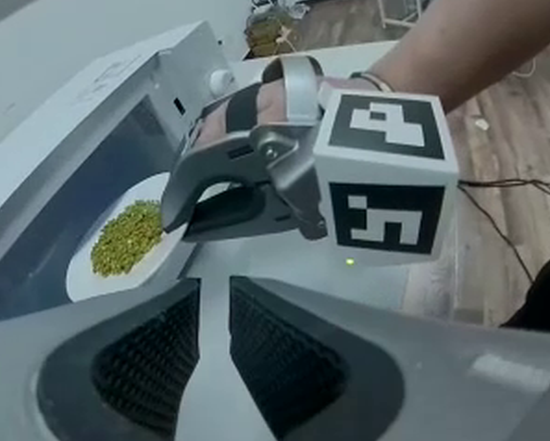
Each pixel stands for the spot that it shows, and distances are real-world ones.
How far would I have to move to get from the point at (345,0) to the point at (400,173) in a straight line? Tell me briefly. ~3.678 metres
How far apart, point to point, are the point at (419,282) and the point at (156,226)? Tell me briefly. Best guess: 1.028 metres.
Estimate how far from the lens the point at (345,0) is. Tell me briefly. Close to 2.670 metres.
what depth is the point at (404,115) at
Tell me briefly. Somewhere near 0.127 metres.
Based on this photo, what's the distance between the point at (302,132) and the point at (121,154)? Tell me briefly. Somewhere around 0.356 metres.
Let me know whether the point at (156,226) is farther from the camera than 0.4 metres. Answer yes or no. no
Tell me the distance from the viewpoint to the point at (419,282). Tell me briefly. 1.018 metres.
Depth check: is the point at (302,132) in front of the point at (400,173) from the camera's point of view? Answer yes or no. no
